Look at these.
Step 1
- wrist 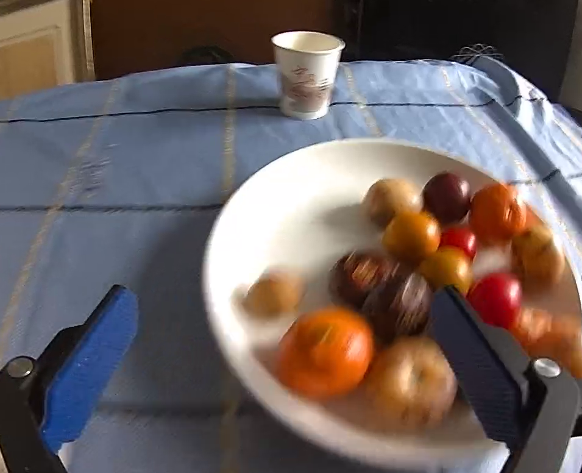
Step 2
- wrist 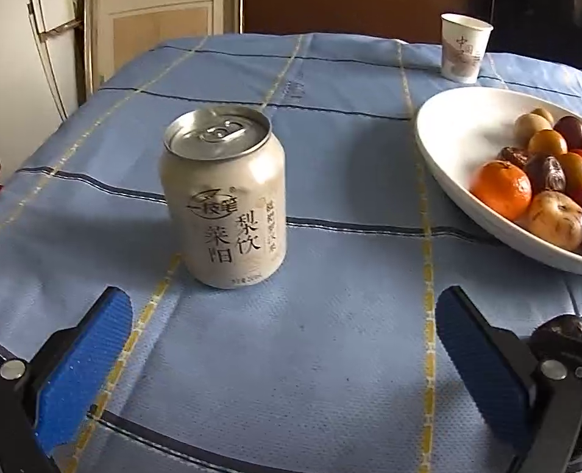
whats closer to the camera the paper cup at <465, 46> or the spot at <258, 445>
The spot at <258, 445>.
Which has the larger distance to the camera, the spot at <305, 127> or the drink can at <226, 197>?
The spot at <305, 127>.
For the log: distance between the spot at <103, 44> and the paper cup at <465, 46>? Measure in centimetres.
About 132.4 centimeters.
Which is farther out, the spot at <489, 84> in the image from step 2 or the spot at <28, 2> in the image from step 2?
The spot at <28, 2> in the image from step 2.
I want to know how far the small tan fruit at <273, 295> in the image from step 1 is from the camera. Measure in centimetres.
About 21.5 centimeters.
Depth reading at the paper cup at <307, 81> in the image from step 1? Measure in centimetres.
About 36.2 centimeters.
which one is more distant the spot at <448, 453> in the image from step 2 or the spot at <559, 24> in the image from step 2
The spot at <559, 24> in the image from step 2.
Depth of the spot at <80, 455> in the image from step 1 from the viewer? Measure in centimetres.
About 15.8 centimeters.
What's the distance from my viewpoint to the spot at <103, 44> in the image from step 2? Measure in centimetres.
About 117.5 centimeters.
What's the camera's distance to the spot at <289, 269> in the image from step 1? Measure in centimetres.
About 25.0 centimeters.
